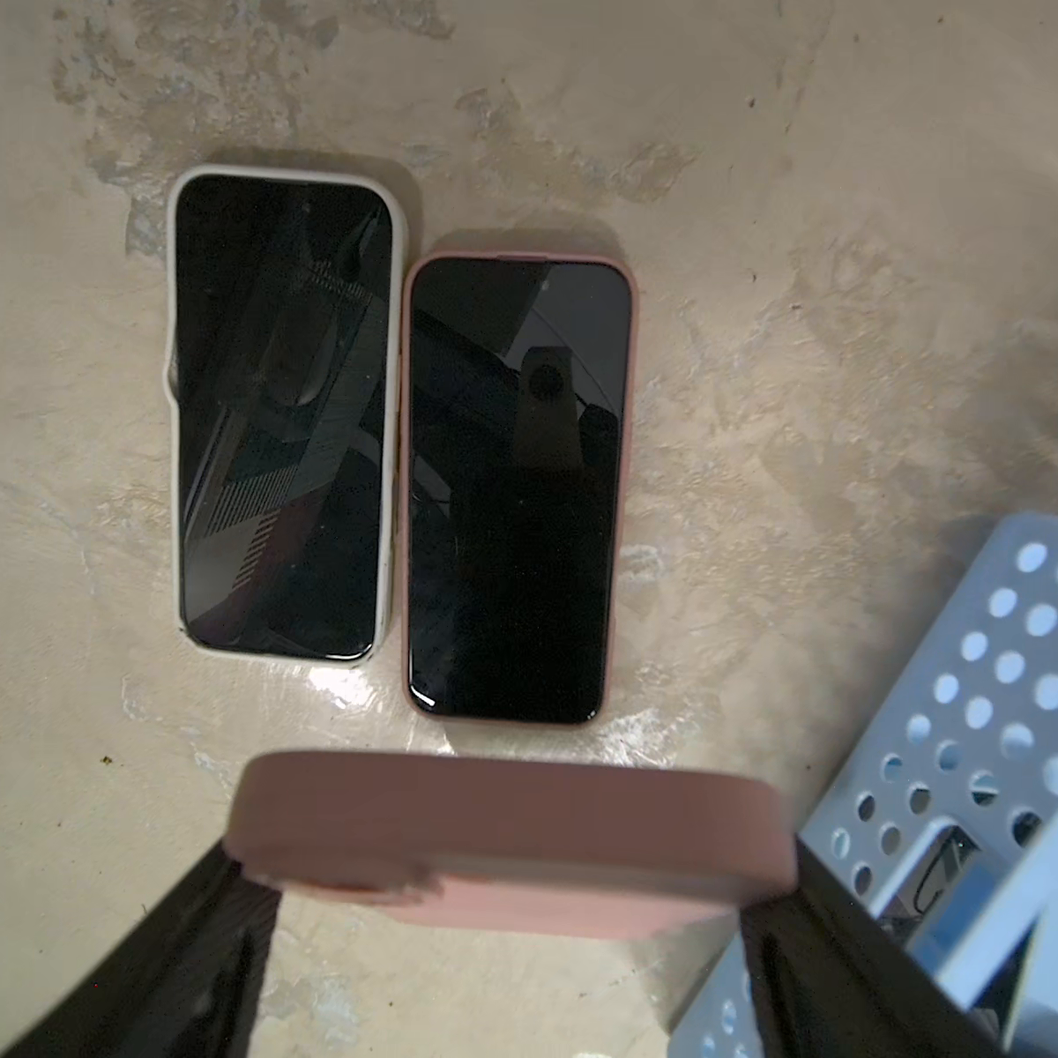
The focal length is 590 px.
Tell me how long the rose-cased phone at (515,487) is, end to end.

roughly 6 in

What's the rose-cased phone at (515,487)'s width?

roughly 3 in

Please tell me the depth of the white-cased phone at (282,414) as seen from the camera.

roughly 8 in

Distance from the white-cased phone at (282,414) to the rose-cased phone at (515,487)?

roughly 3 in

